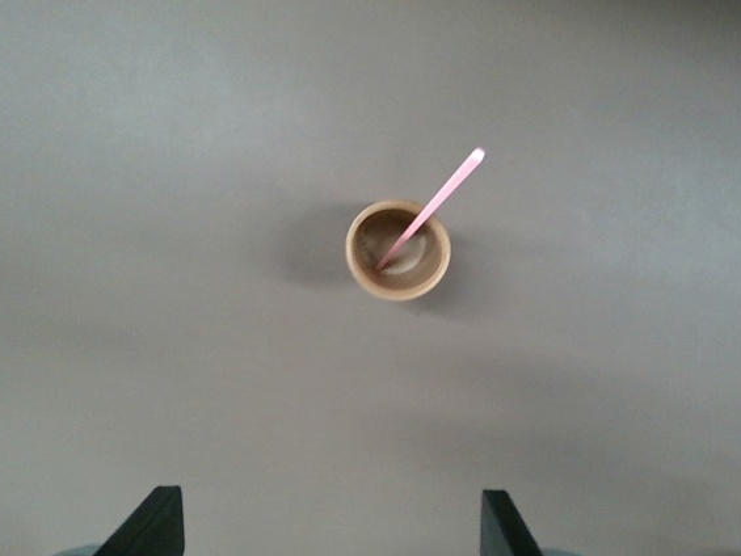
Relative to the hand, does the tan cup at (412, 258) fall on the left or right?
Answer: Right
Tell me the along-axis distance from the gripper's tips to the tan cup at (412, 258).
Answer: 344 millimeters
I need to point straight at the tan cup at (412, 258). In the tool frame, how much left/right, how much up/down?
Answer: Right: 55 millimeters; up: 77 millimeters
